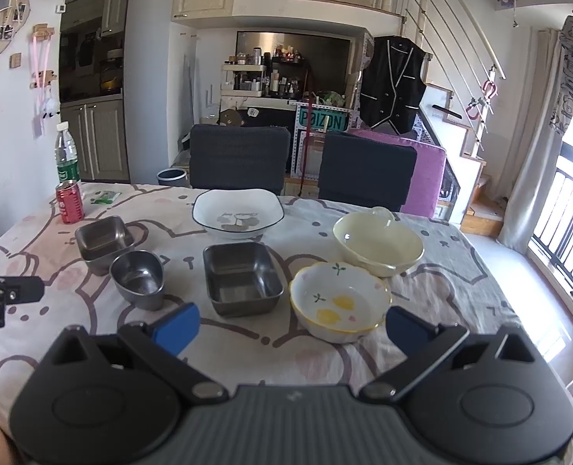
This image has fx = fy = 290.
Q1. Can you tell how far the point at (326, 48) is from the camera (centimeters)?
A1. 211.4 cm

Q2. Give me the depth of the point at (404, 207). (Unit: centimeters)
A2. 201.7 cm

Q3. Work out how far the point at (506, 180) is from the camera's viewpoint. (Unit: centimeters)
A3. 237.3 cm

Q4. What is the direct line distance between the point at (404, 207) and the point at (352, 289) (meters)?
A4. 1.760 m

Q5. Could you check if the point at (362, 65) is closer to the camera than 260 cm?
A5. yes

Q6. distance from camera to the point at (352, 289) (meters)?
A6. 0.458 m

